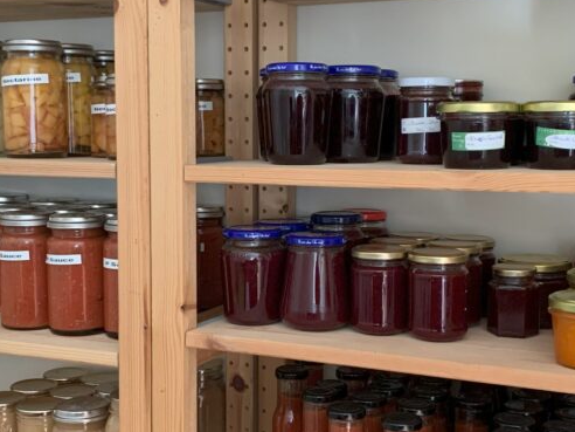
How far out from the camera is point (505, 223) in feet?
5.41

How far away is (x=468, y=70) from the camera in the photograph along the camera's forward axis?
1665 millimetres

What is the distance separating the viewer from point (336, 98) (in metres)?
1.49

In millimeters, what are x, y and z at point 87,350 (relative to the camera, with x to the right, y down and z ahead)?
(-348, 233, 1584)

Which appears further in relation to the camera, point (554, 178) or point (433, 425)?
point (433, 425)

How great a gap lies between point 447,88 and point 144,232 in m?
0.54

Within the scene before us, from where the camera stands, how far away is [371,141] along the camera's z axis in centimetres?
151

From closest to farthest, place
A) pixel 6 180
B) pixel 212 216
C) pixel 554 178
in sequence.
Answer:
pixel 554 178 → pixel 212 216 → pixel 6 180

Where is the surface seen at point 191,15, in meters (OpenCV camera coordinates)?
(-0.16, -0.32, 1.49)

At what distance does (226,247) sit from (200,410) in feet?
1.41

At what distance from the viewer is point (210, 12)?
1856 mm

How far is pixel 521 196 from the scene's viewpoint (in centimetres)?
164

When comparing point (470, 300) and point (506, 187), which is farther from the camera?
point (470, 300)

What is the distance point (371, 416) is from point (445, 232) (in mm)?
409

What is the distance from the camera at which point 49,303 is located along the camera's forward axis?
1.68 m

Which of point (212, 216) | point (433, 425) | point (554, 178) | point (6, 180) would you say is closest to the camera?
point (554, 178)

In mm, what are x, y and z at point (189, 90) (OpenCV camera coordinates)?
(-159, -203, 1489)

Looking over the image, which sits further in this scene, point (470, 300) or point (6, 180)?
point (6, 180)

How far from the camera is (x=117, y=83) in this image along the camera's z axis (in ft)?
4.91

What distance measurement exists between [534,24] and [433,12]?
189mm

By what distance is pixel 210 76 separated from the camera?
1.86 meters

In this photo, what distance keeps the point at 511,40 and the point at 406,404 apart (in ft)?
2.20

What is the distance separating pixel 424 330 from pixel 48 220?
29.2 inches
